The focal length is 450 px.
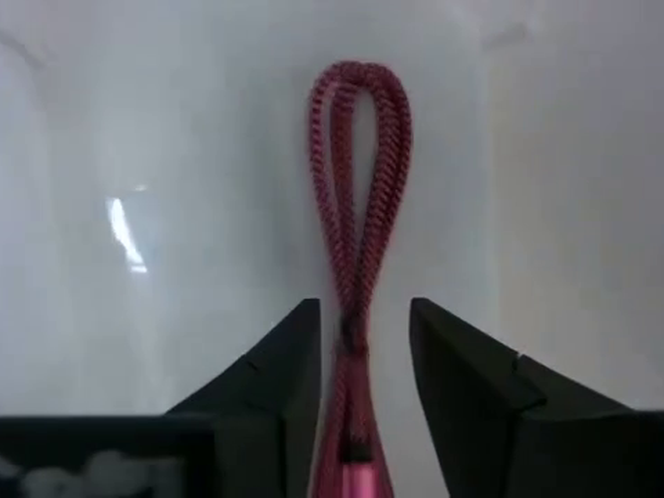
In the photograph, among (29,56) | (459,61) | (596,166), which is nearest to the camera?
(29,56)

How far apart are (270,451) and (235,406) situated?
0.42 inches

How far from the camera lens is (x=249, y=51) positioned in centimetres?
12.2

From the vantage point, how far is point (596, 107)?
0.161 m

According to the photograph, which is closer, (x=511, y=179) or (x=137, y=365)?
(x=137, y=365)

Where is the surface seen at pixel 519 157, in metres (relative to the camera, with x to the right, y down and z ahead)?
(0.063, -0.031, 0.152)

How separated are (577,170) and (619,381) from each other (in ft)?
0.284

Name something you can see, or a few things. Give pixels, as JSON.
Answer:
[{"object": "folded red braided USB cable", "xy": [360, 208]}]

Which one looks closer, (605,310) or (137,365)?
(137,365)

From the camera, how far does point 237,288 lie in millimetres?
128

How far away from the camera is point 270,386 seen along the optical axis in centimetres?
6.6

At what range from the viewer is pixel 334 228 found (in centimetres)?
11.9

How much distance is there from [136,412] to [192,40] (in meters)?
0.101

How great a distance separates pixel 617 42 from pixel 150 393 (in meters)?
0.194

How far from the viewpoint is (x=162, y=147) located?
4.67 inches

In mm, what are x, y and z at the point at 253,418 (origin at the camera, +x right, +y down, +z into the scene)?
(-8, 17, 45)

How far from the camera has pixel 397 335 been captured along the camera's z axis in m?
0.141

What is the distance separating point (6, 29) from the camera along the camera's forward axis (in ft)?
0.348
